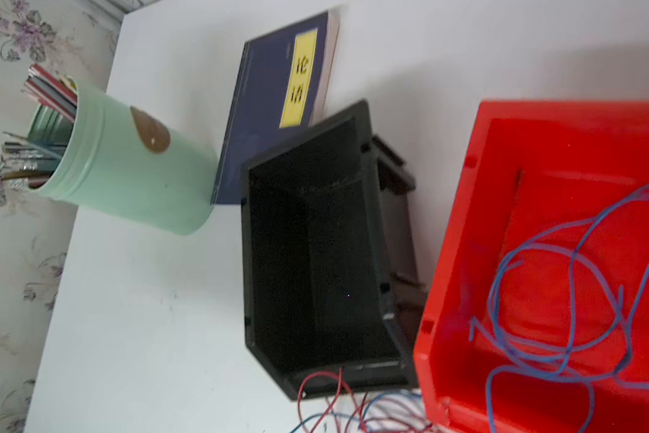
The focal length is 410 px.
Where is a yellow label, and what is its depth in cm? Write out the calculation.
Pixel: (306, 40)
Endpoints: (291, 125), (307, 32)
Size in pixels = sqrt((307 - 291)^2 + (125 - 32)^2) = 94 px
Real size: about 9.1 cm
Distance = focal length * real size / size in pixels = 410 * 9.1 / 94 = 39.7 cm
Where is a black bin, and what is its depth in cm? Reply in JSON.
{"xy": [334, 302], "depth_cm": 35.4}
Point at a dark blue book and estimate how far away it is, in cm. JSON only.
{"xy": [281, 84], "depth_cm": 43.0}
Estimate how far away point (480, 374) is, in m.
0.276
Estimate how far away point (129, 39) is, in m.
0.662
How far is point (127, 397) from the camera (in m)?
0.498
